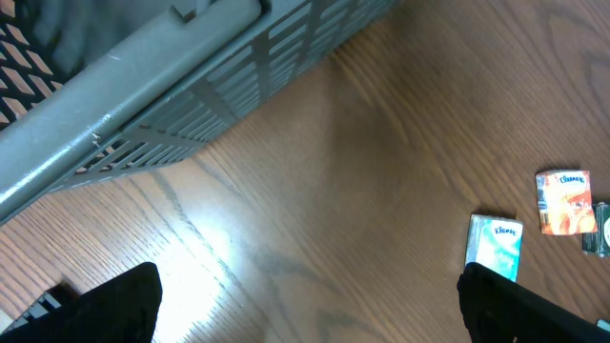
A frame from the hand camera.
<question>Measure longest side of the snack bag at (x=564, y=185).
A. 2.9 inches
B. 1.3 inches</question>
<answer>A</answer>
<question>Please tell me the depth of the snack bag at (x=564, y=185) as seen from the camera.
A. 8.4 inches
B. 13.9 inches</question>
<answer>B</answer>
